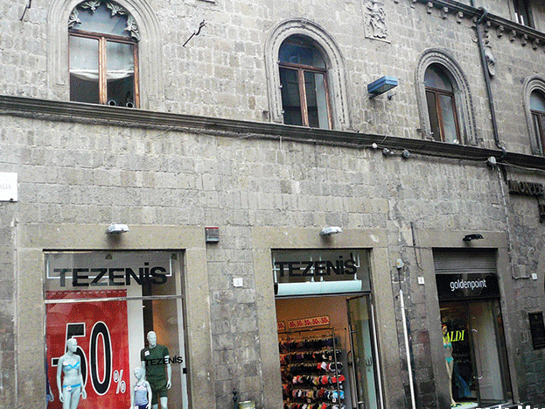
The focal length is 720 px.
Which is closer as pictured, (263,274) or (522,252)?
(263,274)

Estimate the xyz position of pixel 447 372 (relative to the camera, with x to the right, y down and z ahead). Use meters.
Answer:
(3.65, 3.49, 15.07)

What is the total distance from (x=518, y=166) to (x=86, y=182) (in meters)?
11.0

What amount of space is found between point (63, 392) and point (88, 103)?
177 inches

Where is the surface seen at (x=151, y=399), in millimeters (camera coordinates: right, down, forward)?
(-1927, 3116, 11768)

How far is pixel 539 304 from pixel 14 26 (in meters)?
13.0

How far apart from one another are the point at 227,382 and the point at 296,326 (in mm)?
2332

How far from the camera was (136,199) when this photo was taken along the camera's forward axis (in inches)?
467

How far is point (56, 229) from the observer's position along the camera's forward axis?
36.4 ft

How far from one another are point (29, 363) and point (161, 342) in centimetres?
225

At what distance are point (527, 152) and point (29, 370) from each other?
42.9 feet

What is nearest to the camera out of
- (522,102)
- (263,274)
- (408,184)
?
(263,274)

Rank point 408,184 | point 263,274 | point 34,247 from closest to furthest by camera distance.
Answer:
point 34,247
point 263,274
point 408,184

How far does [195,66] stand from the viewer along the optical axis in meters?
12.9

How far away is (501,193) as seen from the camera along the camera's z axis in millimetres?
16993

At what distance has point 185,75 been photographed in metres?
12.8

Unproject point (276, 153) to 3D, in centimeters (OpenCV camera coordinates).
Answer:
(8, -96, 1346)

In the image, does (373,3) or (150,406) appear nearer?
(150,406)

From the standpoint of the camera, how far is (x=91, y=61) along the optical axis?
12.2 m

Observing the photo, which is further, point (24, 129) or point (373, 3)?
point (373, 3)

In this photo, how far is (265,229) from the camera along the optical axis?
1307 cm

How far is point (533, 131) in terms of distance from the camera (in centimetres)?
1864

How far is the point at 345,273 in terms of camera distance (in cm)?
1415
